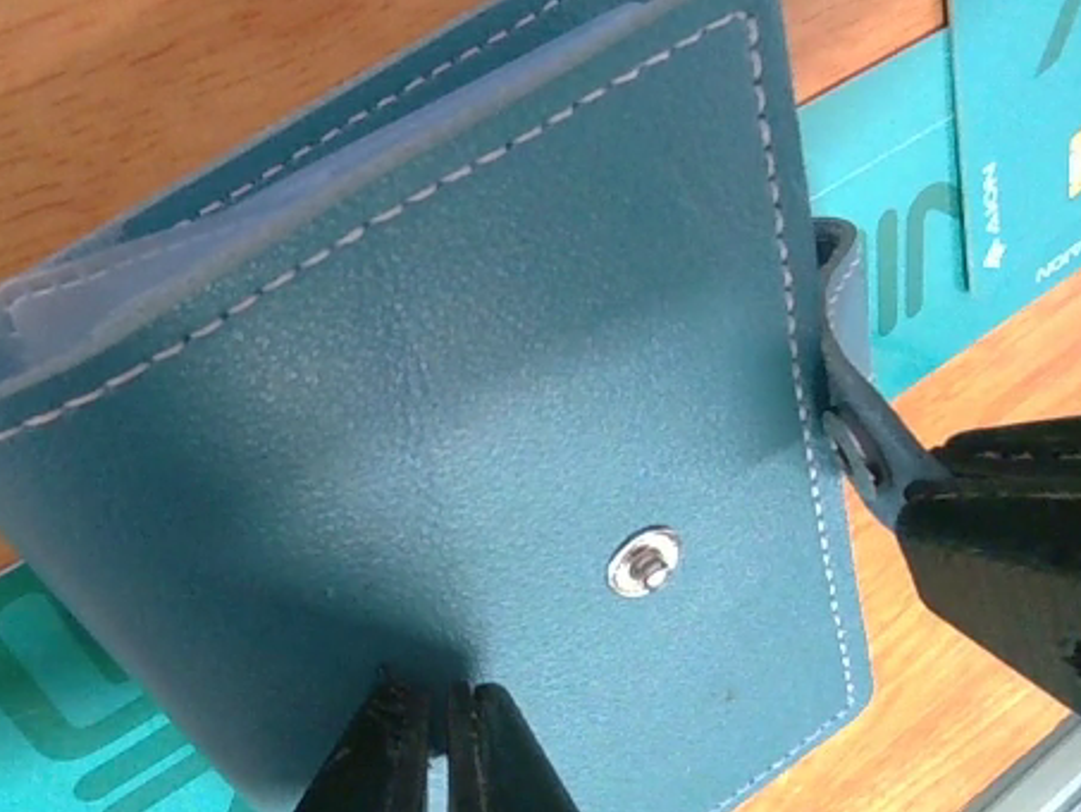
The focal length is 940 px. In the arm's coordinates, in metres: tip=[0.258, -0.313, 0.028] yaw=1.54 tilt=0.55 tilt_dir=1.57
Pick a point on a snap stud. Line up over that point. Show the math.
Snap stud: at (643, 562)
Spot straight below the gripper: (437, 735)
Offset right in the image ≈ 0.021 m
Offset up in the image ≈ 0.017 m
Image right, in the arm's axes = (cos(yaw), sin(yaw)) = (cos(1.54), sin(1.54)) = (0.031, 1.000)
Image up, in the arm's axes = (-sin(yaw), cos(yaw)) = (-1.000, 0.031)
Move = offset right × image right + offset up × image up = 0.021 × (0.031, 1.000) + 0.017 × (-1.000, 0.031) = (-0.016, 0.022) m
Target = tip + move = (0.258, -0.313) + (-0.016, 0.022) = (0.242, -0.291) m
Length of the move = √((-0.016)² + 0.022²) = 0.027 m
Lined up before moving (within 0.02 m)? 0.027 ≥ 0.02, so no
